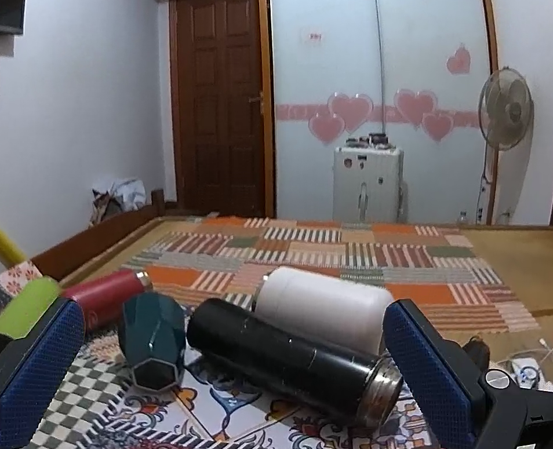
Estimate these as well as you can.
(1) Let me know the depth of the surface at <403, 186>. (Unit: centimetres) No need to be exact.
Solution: 221 centimetres
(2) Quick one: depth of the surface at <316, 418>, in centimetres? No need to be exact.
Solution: 28 centimetres
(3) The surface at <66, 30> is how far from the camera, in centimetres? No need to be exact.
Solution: 152 centimetres
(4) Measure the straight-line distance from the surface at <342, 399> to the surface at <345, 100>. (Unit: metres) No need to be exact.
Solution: 2.12 metres
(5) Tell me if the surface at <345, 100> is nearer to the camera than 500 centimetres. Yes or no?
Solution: yes
